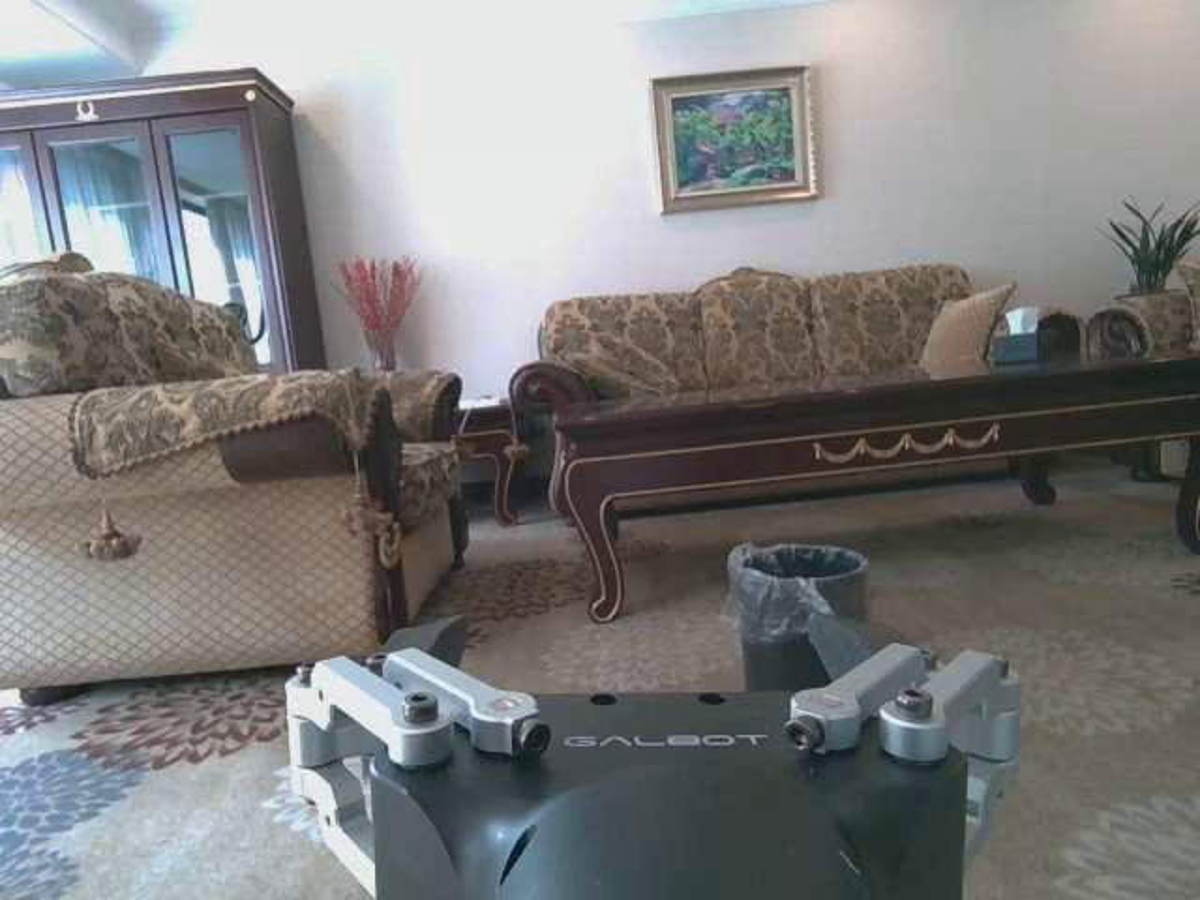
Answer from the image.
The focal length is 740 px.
In this image, the depth of the curved table leg seen at x=1035, y=488 is roughly 2.5 m.
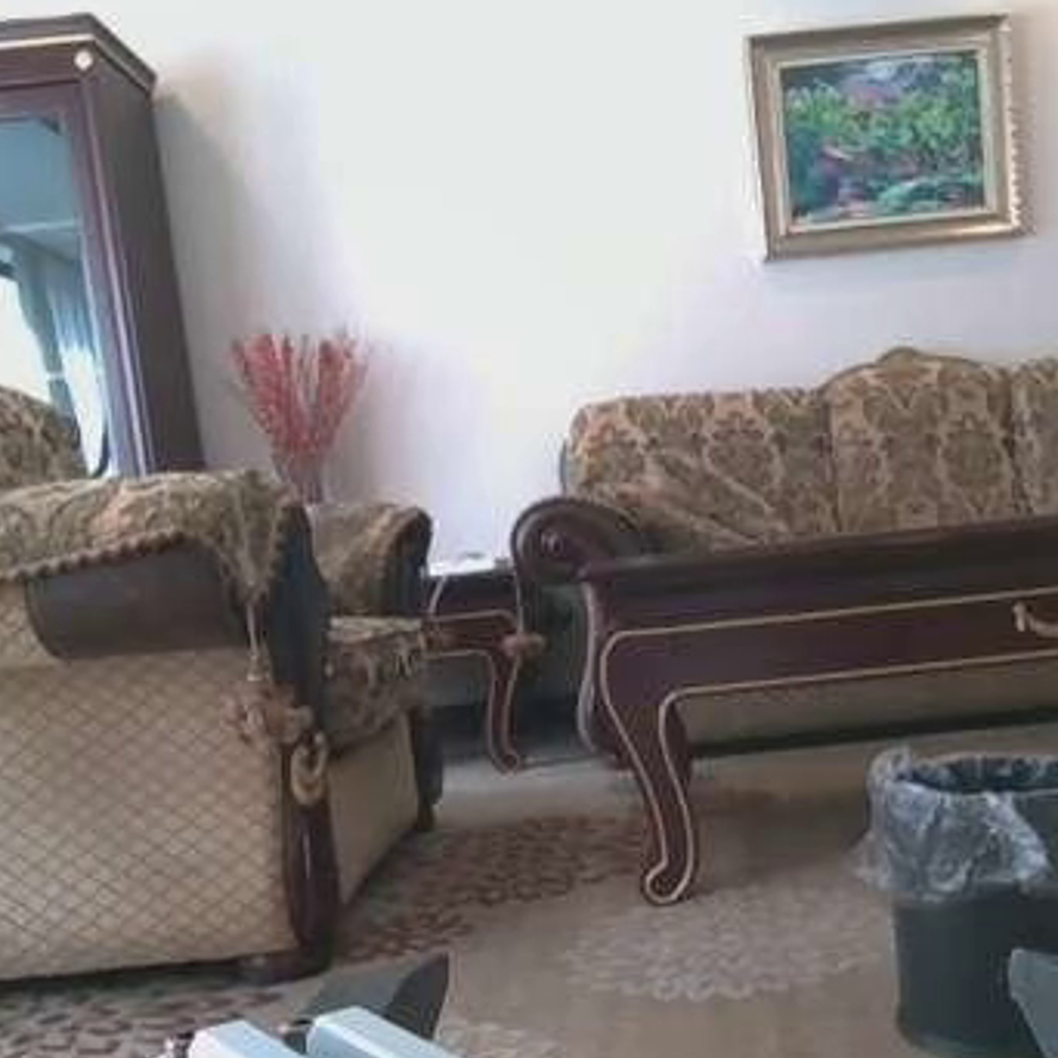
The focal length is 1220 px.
In this image, the depth of the framed landscape painting is roughly 3.6 m.
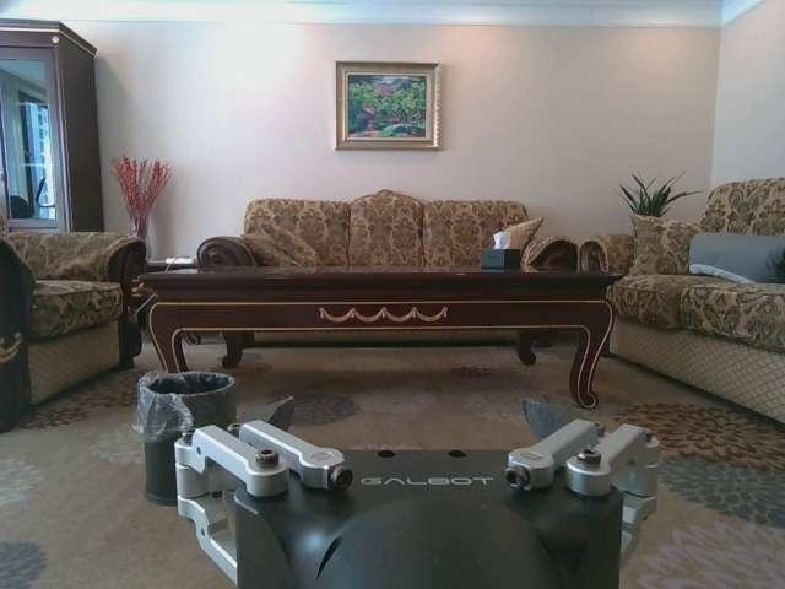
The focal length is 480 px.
In this image, the depth of the tissue box is roughly 2.0 m.
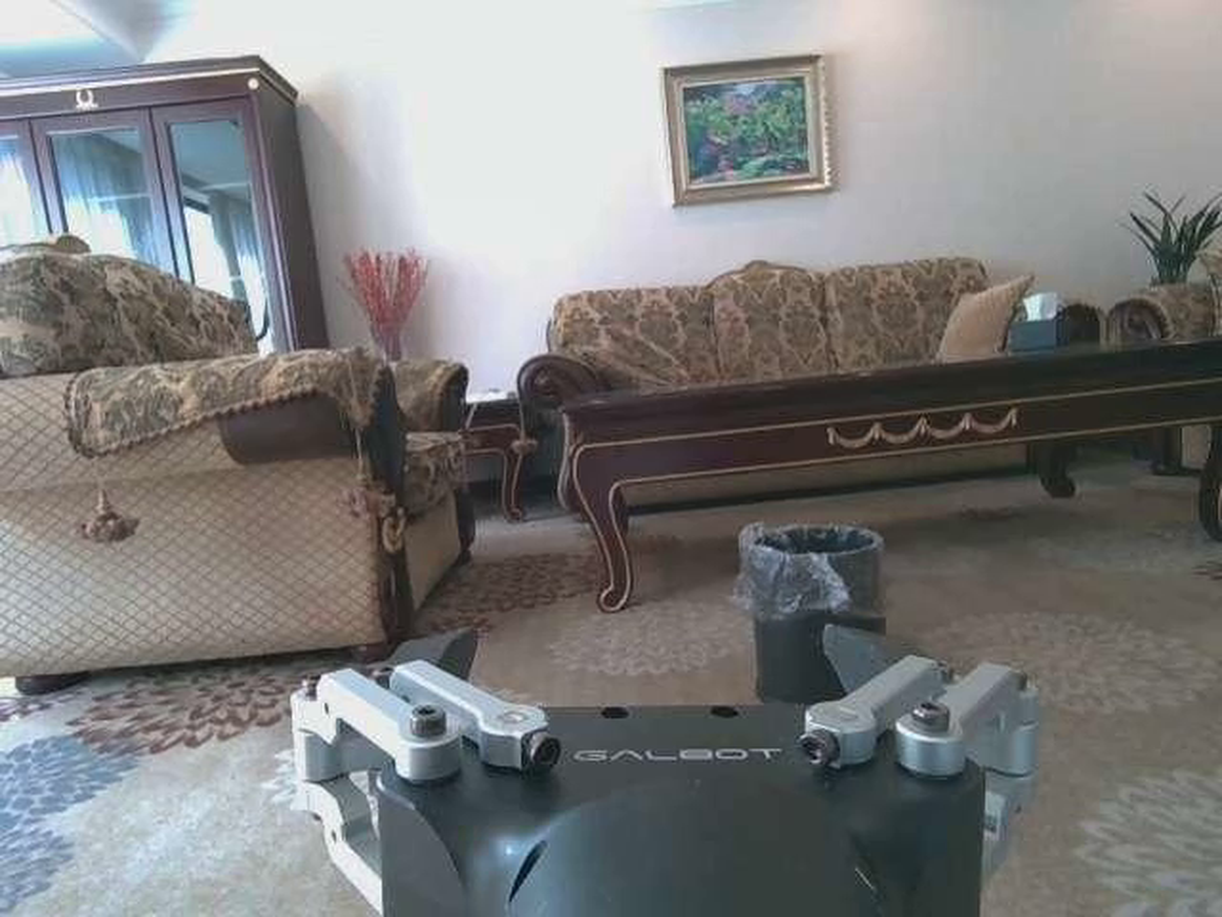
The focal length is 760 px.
In this image, the depth of the trash bin is roughly 1.1 m.
